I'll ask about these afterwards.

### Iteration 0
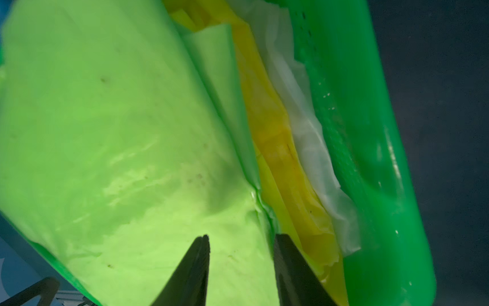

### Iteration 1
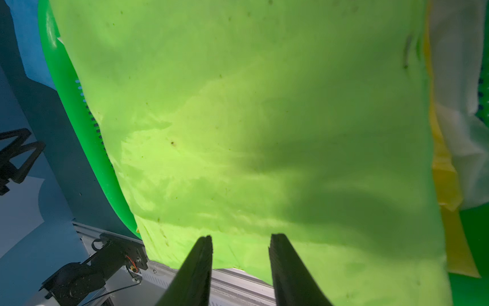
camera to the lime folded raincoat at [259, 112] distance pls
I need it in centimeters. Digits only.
9.5
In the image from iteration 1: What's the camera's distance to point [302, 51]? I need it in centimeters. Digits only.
7.8
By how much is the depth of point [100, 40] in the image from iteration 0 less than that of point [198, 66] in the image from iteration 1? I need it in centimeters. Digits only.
2.5
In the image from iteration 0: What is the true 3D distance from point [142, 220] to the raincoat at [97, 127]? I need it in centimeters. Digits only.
5.6
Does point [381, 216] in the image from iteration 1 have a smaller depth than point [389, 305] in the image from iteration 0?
yes
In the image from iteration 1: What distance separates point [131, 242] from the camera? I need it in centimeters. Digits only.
47.7
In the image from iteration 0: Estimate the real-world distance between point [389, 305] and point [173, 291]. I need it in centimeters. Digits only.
14.1
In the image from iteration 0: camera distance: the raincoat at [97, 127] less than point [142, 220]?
yes
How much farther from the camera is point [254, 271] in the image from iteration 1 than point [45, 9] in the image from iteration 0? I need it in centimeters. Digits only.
6.1
